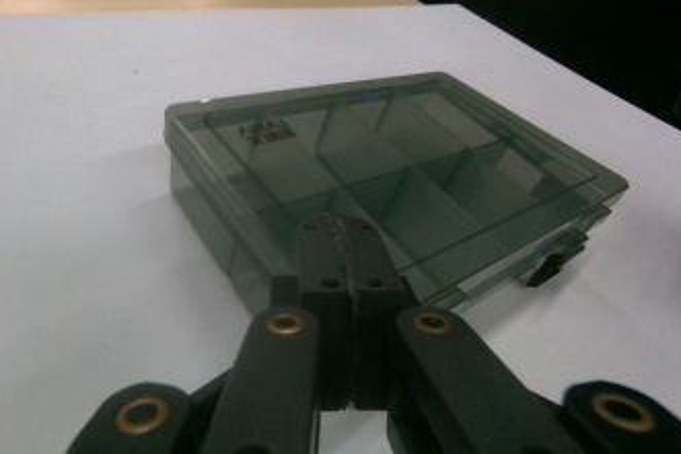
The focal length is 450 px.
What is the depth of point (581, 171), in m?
0.234
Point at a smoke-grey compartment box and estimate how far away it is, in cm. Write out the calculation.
Position in the image: (398, 153)
Edges: (189, 219), (610, 170)
Size in the image = √((610 − 189)² + (219 − 170)²) = 424 px
Real size ≈ 22.1 cm
Distance from the camera = focal length × real size / size in the image = 450 × 22.1 / 424 = 23.5 cm
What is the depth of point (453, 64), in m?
0.439
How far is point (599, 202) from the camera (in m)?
0.220
